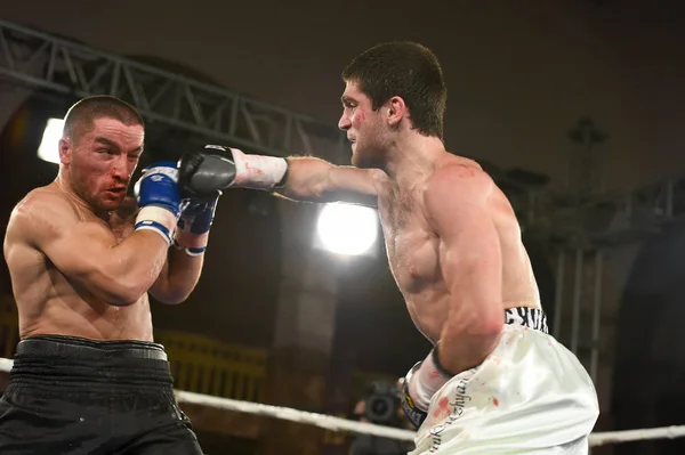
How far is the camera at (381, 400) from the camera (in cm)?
372.5
